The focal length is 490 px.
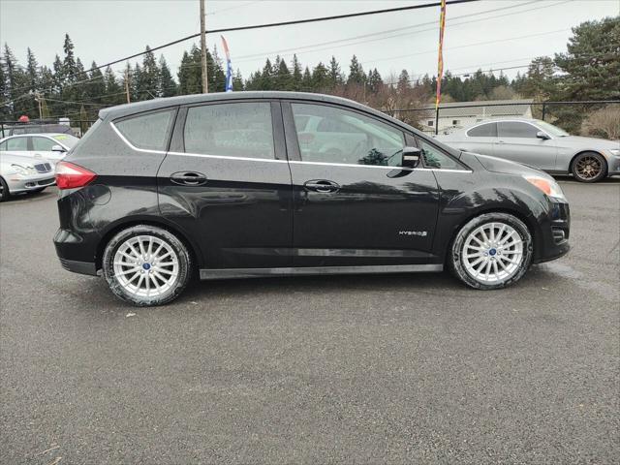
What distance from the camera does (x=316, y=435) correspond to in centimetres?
242

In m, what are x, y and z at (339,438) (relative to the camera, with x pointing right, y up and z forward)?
(0.14, -1.00, 2.39)

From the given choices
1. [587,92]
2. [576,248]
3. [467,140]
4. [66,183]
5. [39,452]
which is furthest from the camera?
[587,92]

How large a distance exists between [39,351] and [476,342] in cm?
301

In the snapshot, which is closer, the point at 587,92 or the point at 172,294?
the point at 172,294

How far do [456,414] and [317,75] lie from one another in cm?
8053

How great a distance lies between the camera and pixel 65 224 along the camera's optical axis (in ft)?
13.6

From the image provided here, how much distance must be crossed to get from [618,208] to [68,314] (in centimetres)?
830

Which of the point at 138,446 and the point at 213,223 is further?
the point at 213,223

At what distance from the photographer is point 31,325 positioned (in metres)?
3.86

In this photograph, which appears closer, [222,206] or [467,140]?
[222,206]

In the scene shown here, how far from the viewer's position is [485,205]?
4.25 meters

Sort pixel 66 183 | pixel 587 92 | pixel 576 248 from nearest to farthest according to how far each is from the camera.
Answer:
pixel 66 183 < pixel 576 248 < pixel 587 92

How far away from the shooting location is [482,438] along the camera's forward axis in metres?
2.37

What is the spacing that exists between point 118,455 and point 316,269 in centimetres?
233

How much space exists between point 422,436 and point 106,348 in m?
2.23

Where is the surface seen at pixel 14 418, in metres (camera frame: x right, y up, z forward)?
(-1.57, -0.98, 2.61)

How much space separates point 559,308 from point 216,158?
10.0 feet

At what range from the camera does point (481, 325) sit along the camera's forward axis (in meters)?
3.65

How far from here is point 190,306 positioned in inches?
165

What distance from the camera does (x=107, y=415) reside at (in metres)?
2.63

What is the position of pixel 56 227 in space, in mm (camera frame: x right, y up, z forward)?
(-4089, 86, 7953)

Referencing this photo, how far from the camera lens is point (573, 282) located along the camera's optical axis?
460 cm
